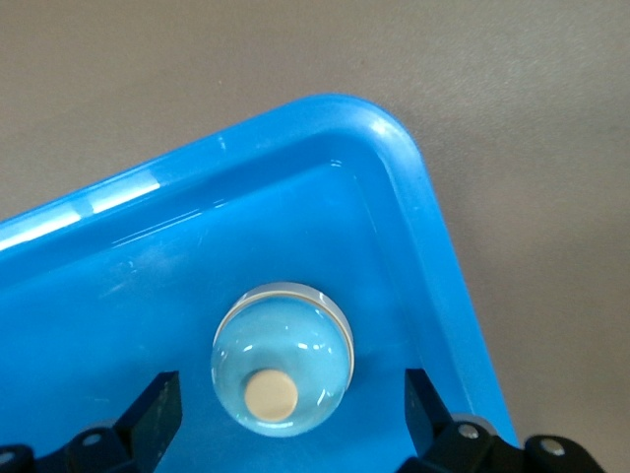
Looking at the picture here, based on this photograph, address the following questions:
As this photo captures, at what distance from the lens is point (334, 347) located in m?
0.153

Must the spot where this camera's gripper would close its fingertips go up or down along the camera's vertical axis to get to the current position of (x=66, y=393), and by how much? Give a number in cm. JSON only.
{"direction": "down", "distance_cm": 2.0}

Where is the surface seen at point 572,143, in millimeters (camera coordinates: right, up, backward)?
(112, 41, -165)

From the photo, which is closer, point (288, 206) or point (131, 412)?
point (131, 412)

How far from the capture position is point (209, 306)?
0.601ft

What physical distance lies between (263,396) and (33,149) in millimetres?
157

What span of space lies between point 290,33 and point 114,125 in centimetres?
9.1

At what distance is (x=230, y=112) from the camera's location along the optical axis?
171 mm

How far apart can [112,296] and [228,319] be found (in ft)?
0.215

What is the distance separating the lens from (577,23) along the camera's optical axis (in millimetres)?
158

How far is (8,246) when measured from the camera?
148mm

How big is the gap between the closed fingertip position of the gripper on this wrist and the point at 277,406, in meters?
0.025

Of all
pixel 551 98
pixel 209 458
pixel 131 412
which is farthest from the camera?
pixel 209 458

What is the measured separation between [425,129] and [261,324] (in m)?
0.109

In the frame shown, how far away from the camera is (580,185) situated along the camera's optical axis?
0.168 m

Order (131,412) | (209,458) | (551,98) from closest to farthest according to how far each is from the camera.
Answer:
(131,412), (551,98), (209,458)

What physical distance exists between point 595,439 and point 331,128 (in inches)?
7.70

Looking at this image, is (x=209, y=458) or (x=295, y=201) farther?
(x=209, y=458)

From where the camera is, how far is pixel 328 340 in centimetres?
15.2

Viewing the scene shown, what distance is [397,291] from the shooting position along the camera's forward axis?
0.579ft

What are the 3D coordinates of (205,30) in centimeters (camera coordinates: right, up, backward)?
(-4.9, 9.2, -16.7)

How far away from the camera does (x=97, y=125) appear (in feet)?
0.575

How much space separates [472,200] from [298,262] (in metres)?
0.083

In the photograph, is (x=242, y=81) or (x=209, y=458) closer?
(x=242, y=81)

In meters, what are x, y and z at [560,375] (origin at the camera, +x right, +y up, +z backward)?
(0.116, -0.066, -0.181)

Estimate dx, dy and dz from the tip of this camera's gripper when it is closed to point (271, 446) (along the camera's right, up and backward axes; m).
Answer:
(-0.013, -0.047, -0.029)

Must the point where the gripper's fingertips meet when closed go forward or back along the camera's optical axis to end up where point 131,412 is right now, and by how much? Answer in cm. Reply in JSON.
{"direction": "back", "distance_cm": 4.6}
